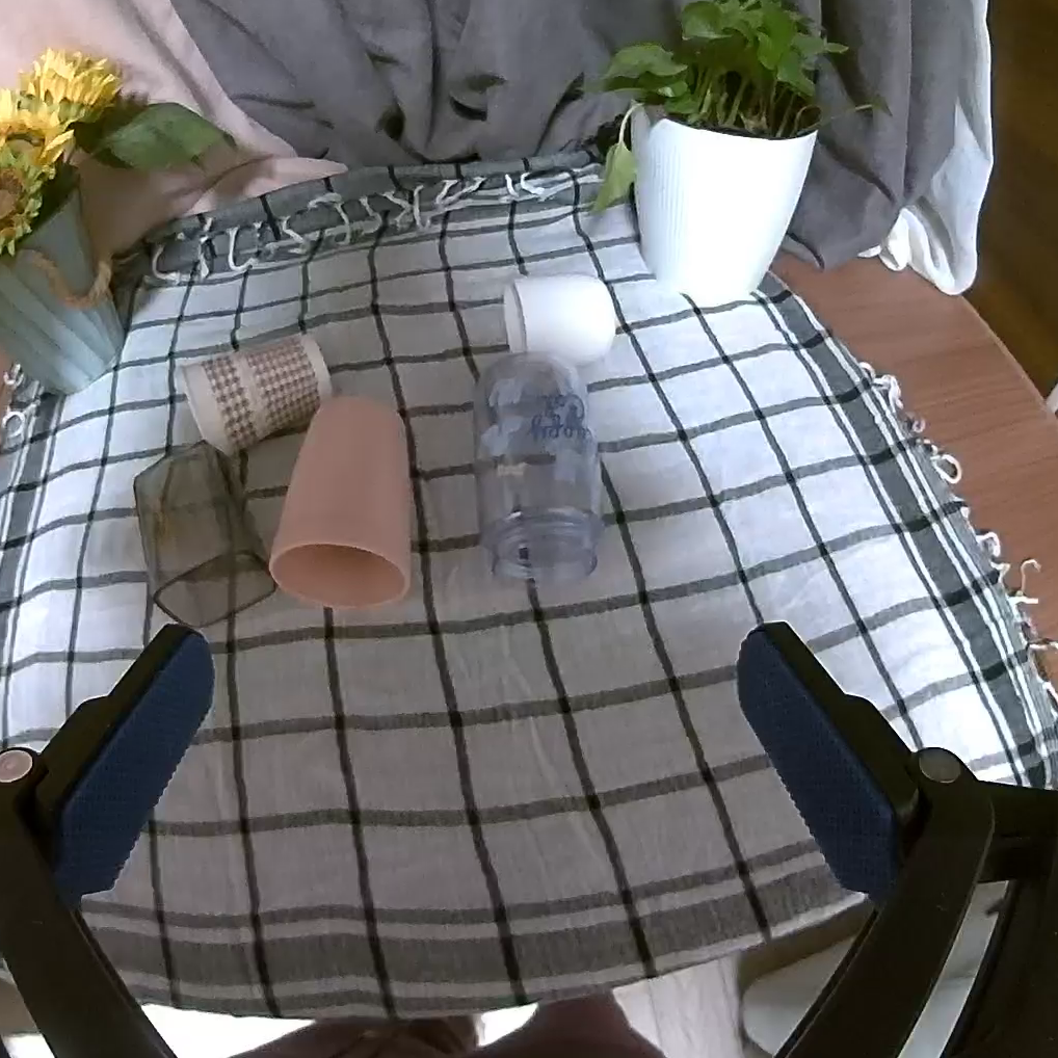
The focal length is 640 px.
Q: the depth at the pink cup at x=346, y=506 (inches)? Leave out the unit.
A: 12
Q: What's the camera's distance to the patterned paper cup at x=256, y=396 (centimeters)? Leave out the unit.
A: 39
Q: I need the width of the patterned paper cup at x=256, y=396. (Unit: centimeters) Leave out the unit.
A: 6
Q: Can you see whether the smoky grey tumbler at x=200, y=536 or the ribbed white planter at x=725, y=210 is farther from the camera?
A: ribbed white planter
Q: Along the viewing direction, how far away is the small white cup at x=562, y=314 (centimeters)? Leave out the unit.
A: 40
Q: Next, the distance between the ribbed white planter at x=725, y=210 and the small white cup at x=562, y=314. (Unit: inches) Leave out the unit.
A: 6
